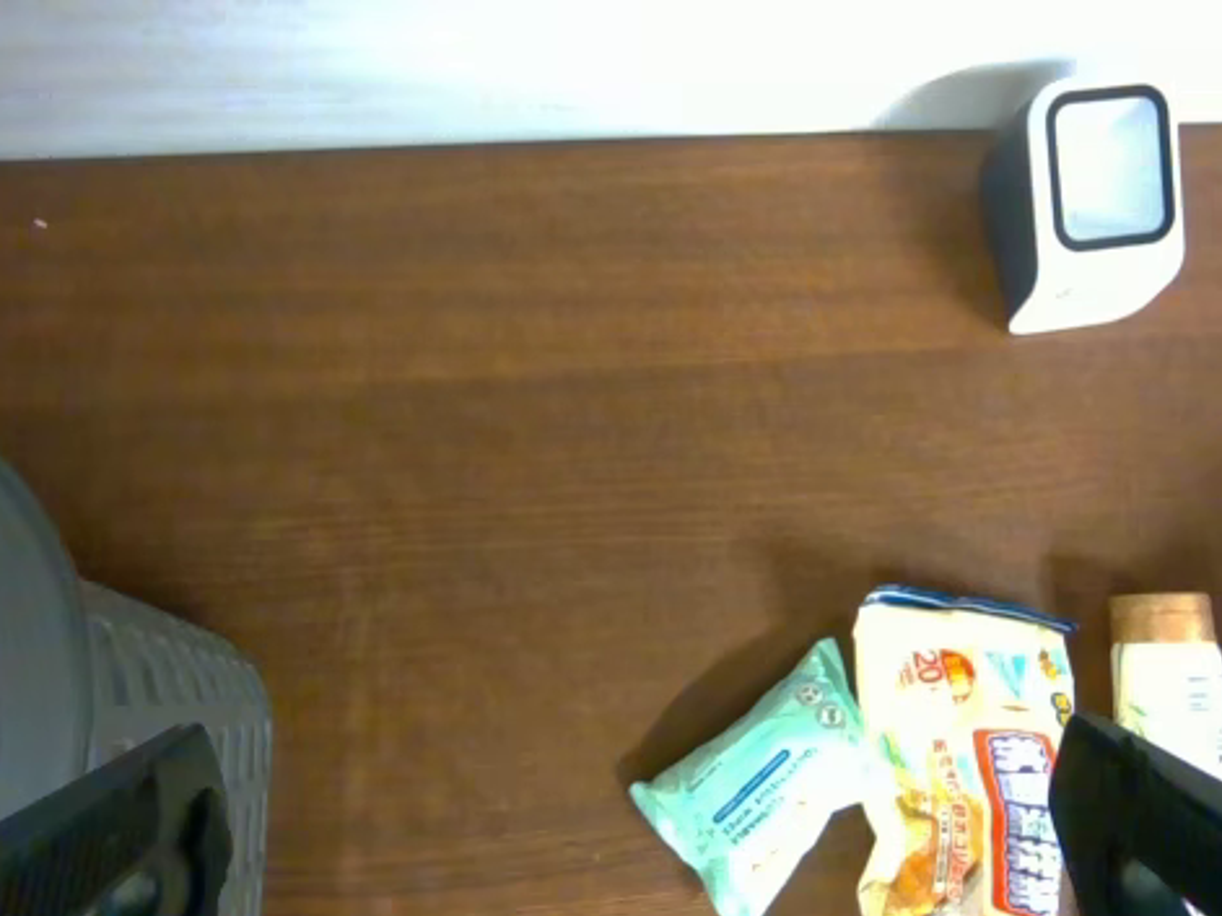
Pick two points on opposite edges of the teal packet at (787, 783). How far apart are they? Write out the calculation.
Actual span ≈ 11.1 cm
Edge pixels: (685, 863), (861, 726)
Span in the image = √((861 − 685)² + (863 − 726)²) = 223 px
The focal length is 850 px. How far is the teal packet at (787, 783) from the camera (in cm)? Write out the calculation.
Depth = focal length × actual span ÷ span in the image = 850 × 11.1 ÷ 223 = 42.3 cm
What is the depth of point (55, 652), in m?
0.182
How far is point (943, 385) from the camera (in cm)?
50.5
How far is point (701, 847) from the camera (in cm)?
41.6
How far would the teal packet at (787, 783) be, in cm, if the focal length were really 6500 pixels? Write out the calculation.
Depth = focal length × actual span ÷ span in the image = 6500 × 11.1 ÷ 223 = 323.5 cm
